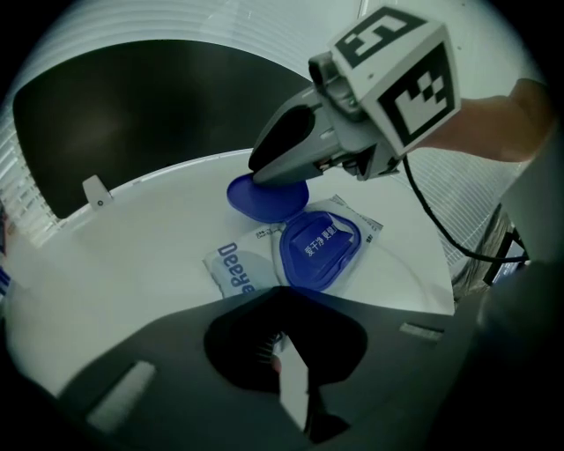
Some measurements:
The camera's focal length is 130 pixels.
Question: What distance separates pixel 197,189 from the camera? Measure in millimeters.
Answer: It's 188 mm away.

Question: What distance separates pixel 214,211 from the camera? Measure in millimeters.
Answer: It's 164 mm away.

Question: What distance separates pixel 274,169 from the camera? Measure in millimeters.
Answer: It's 120 mm away.

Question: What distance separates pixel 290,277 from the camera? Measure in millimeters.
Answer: It's 120 mm away.

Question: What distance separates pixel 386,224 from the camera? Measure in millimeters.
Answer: It's 214 mm away.

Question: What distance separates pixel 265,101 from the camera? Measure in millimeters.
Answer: It's 263 mm away.

